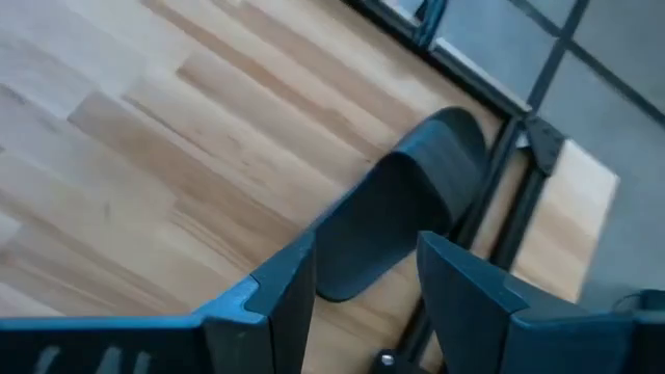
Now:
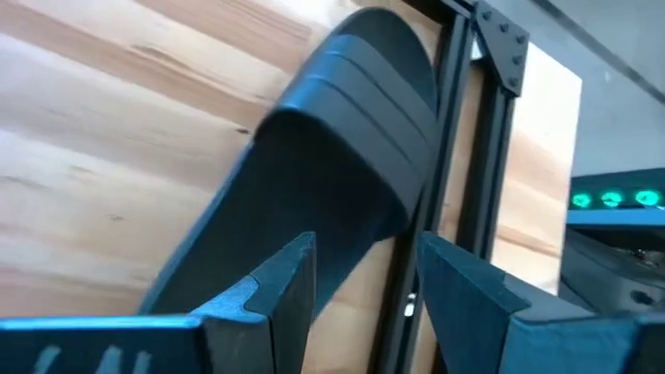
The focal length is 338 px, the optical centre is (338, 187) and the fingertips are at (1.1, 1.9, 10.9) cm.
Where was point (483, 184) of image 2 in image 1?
[511, 227]
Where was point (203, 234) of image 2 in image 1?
[336, 211]
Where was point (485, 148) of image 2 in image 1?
[517, 204]
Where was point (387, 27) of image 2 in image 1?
[461, 119]
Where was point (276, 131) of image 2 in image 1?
[390, 163]
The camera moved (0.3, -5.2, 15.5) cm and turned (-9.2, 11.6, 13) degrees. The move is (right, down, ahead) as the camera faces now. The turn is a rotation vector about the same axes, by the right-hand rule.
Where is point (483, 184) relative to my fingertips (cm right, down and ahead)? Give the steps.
Match in image 1: (511, 227)
Lens distortion: small
With the camera's turn undone = (511, 227) rotated by (9.2, -11.6, -13) degrees = (431, 142)
Parallax in x = 431 - 483 = -52 px
Pixels from centre = 431 - 338 = 93 px
Depth = (focal length · move right - pixels from centre · move ahead) / parallax = (338 · 0.3 - 93 · 15.5) / (-52) = (101.4 - 1441.5) / (-52) = -1340.1 / (-52) = 25.8 cm
Right of the camera = (x - centre x) · depth / focal length = (483 - 338) · 25.8 / 338 = 11.1 cm
Down from the camera = (y - centre y) · depth / focal length = (184 - 187) · 25.8 / 338 = -0.2 cm
From the fingertips = (right, down, depth) - fingertips = (11.1, -0.2, 25.8) - (1.1, 1.9, 10.9) = (10.0, -2.1, 14.9) cm
Between the fingers? no
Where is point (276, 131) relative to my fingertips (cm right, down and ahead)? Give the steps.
Match in image 1: (390, 163)
Lens distortion: small
With the camera's turn undone = (390, 163) rotated by (9.2, -11.6, -13) degrees = (309, 104)
Parallax in x = 309 - 276 = 33 px
Pixels from centre = 309 - 338 = -29 px
Depth = (focal length · move right - pixels from centre · move ahead) / parallax = (338 · 0.3 - (-29) · 15.5) / 33 = (101.4 - (-449.5)) / 33 = 550.9 / 33 = 16.7 cm
Right of the camera = (x - centre x) · depth / focal length = (276 - 338) · 16.7 / 338 = -3.1 cm
Down from the camera = (y - centre y) · depth / focal length = (131 - 187) · 16.7 / 338 = -2.8 cm
From the fingertips = (right, down, depth) - fingertips = (-3.1, -2.8, 16.7) - (1.1, 1.9, 10.9) = (-4.2, -4.7, 5.8) cm
Between the fingers? no
